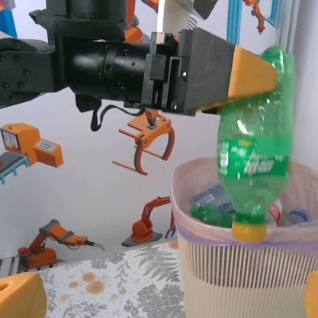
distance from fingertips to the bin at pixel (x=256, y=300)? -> Close to 377 millimeters.
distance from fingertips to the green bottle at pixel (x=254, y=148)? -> Close to 173 millimeters.
